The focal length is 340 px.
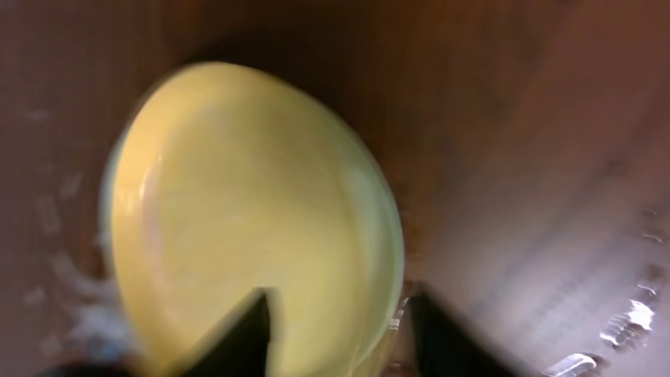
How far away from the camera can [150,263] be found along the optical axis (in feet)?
0.731

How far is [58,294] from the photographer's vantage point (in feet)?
0.880

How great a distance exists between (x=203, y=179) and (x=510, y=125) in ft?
0.553

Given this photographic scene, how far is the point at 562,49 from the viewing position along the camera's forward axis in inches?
5.95

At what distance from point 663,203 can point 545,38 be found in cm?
9.0

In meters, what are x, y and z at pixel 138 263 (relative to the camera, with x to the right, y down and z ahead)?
(-0.128, 0.050, 0.223)

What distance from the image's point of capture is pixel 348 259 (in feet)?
0.609

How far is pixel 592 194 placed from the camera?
156 millimetres

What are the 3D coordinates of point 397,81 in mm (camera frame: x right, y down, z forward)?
(33, -54, 173)

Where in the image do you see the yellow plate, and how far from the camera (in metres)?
(231, 199), 0.200 metres

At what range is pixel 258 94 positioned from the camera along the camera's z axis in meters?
0.181

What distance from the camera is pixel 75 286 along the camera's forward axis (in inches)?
10.28

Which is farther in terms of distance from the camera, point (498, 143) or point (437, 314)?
point (498, 143)

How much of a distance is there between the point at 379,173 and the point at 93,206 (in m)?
0.209

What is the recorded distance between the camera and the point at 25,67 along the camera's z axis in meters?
0.244

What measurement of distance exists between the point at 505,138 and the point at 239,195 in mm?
144

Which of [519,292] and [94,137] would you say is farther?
[94,137]
